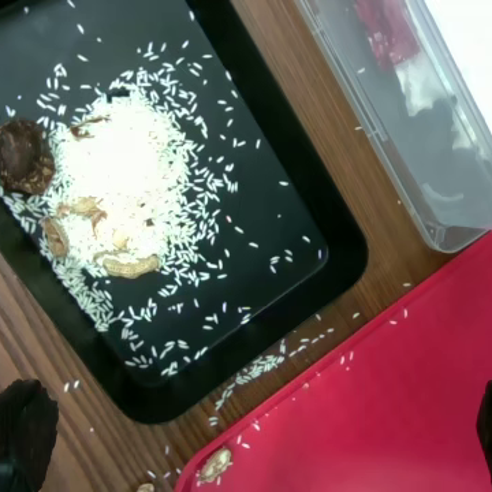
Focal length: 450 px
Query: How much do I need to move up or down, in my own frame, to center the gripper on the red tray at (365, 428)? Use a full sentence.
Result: In the gripper frame, the vertical correction needed to align with the red tray is 20.9 cm down.
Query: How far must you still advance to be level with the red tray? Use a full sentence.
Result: In the pointing direction, the distance still to close between the jaws and the red tray is 17.9 cm.
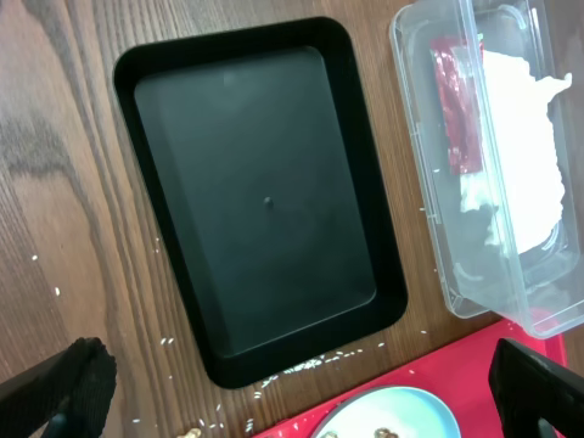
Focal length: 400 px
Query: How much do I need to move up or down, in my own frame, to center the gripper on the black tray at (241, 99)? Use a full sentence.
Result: In the gripper frame, the vertical correction needed to align with the black tray is 1.6 cm up.
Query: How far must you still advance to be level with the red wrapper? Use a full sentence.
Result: In the pointing direction, the distance still to close between the jaws and the red wrapper is 33.8 cm.
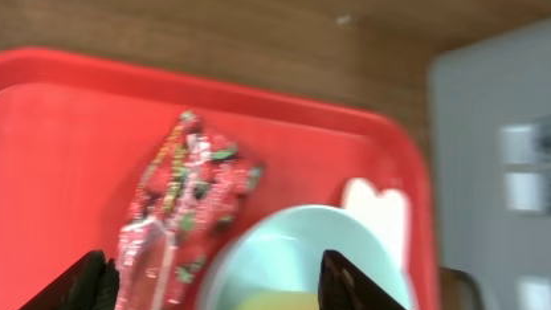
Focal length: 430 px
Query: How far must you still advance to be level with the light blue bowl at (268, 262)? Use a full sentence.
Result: In the pointing direction, the distance still to close between the jaws and the light blue bowl is 10.4 cm.
